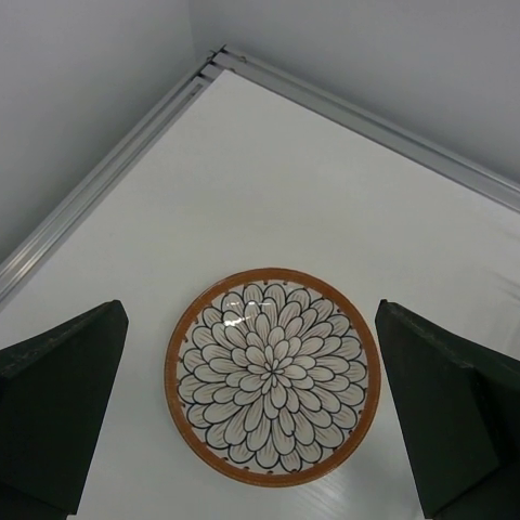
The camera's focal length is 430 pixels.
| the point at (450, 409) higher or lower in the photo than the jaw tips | Lower. |
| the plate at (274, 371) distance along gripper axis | 10.8 cm. |
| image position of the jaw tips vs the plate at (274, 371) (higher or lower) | Higher. |
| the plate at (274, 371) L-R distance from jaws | 1.5 cm to the right. |
